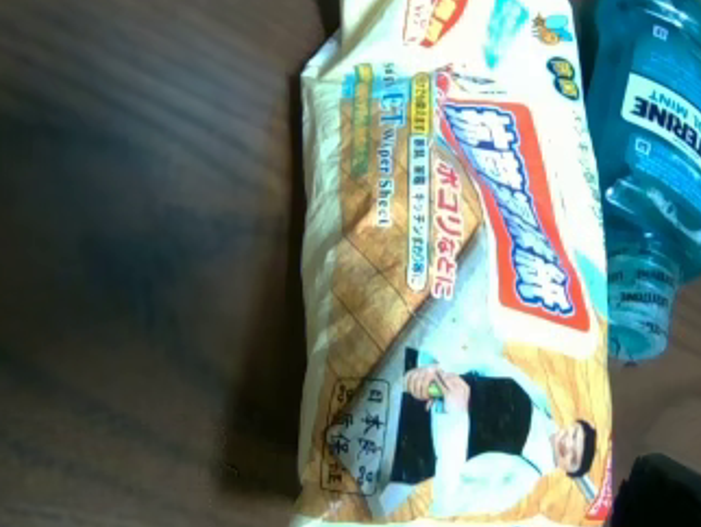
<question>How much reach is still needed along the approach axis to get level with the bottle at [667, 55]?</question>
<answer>Approximately 21.8 cm.</answer>
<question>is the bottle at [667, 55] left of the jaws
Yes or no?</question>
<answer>No</answer>
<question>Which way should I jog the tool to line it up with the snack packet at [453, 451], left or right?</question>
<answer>Right, as far as I can tell.</answer>
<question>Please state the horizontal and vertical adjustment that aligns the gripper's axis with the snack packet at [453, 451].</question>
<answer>It's 4.5 cm right and 4.8 cm down in the gripper's frame.</answer>
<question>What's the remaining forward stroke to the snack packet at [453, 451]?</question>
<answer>Around 6.1 cm forward.</answer>
